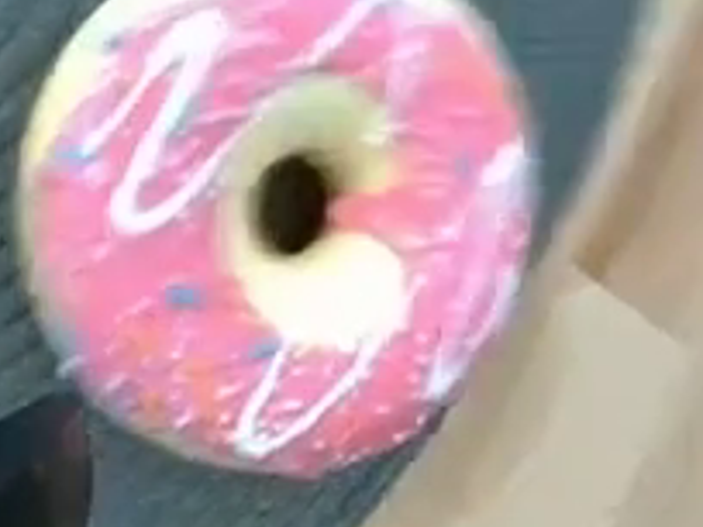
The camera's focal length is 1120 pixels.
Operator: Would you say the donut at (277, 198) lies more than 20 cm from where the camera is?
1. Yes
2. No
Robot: 2
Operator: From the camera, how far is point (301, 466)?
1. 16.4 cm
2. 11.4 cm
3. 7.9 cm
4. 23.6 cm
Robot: 1
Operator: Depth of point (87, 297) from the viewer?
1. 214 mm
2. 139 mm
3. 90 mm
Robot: 2
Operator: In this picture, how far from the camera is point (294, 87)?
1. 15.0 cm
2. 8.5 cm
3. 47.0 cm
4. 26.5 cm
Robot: 1
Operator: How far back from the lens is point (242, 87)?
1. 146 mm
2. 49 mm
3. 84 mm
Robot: 1
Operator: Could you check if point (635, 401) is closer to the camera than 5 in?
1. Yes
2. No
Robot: 2
